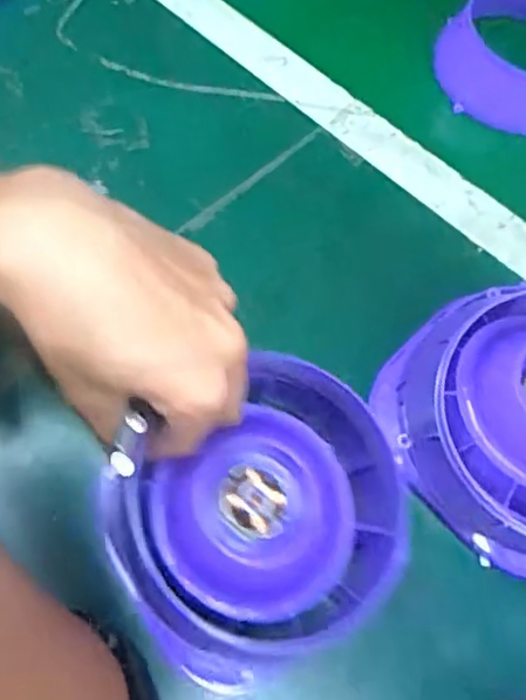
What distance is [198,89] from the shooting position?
1.537 ft

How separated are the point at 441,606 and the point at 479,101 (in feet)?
1.125

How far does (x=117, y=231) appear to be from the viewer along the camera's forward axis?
0.231 metres

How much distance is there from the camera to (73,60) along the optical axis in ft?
1.518

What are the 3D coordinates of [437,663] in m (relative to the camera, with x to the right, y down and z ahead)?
(0.082, 0.146, 0.364)

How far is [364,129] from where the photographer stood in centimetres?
47.5

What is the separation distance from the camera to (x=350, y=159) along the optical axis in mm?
463

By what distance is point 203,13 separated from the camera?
1.628 ft

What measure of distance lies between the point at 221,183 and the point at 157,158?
0.166 ft

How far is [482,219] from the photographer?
461mm

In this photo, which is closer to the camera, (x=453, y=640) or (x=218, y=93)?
(x=453, y=640)

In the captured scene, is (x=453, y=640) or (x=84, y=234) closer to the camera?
(x=84, y=234)

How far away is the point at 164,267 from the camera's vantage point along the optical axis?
9.43 inches

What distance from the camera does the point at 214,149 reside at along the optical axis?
450mm

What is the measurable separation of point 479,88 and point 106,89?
0.919 ft

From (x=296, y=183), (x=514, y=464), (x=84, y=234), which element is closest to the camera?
(x=84, y=234)

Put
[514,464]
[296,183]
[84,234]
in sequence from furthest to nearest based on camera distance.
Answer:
[296,183]
[514,464]
[84,234]

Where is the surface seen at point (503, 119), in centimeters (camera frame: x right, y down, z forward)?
(18.1, -17.9, 49.7)

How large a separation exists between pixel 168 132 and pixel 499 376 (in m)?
0.271

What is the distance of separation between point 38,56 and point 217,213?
0.199 metres

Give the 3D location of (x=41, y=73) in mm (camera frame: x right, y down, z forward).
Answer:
(-169, -213, 455)

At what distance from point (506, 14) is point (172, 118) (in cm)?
29.4

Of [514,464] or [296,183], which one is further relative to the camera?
[296,183]
